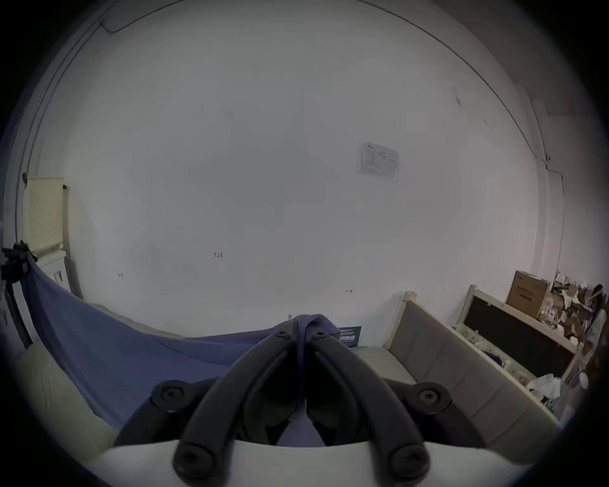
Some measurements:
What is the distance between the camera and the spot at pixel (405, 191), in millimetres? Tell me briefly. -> Maybe 780 millimeters.
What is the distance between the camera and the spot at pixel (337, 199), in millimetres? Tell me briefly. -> Maybe 740 millimeters.
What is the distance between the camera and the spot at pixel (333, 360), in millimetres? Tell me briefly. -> Maybe 68 millimeters.
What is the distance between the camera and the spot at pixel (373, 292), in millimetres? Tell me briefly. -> Maybe 851 millimeters.
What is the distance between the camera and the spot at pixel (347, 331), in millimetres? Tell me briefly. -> Maybe 873 millimeters.
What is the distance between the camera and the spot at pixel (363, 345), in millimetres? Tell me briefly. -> Maybe 909 millimeters.
